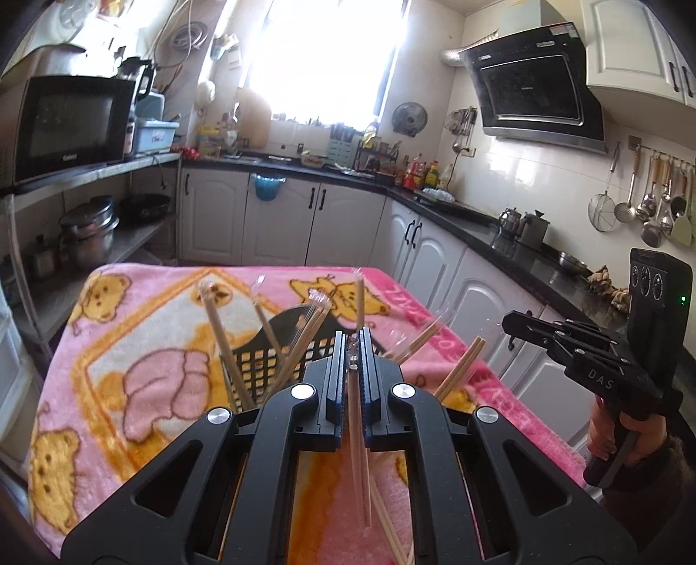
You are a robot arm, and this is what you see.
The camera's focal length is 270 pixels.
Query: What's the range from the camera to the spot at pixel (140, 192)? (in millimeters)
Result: 1222 mm
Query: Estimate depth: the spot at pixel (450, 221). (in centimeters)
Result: 93.5 cm
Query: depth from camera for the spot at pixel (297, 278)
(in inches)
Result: 25.7 in
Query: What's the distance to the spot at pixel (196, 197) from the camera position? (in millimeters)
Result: 1337 mm
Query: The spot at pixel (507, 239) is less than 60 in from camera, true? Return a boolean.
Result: True
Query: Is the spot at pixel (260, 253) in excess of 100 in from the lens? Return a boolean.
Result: False
